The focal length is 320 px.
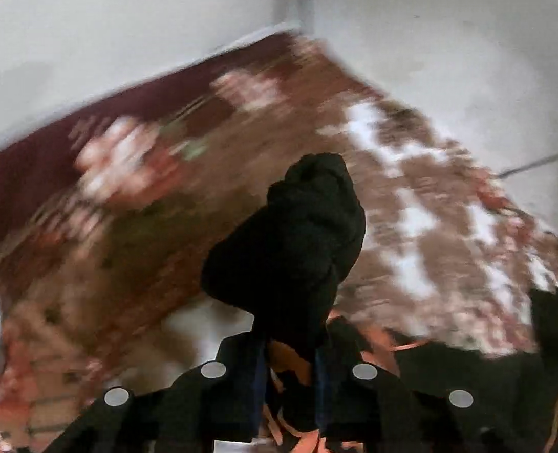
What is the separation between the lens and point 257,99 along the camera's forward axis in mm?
466

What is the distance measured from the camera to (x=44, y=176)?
0.726 feet

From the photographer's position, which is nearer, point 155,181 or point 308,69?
point 155,181

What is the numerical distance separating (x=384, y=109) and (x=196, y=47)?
419 millimetres

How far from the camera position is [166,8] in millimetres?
382

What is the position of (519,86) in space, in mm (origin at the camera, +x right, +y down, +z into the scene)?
(589, -353, 548)

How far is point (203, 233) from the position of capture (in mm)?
279

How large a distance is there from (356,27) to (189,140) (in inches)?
23.84

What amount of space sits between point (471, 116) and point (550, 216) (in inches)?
15.06

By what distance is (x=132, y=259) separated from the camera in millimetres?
231

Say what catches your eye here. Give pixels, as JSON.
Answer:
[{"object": "garment", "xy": [297, 241]}]

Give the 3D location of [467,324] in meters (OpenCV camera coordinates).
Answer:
(0.261, 0.136, 0.364)

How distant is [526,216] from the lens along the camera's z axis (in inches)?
26.71

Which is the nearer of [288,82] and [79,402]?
[79,402]

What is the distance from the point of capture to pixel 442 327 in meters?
0.342

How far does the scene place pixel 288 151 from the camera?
422 mm

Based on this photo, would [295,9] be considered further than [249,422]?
Yes

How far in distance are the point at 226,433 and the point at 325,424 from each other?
0.98 inches
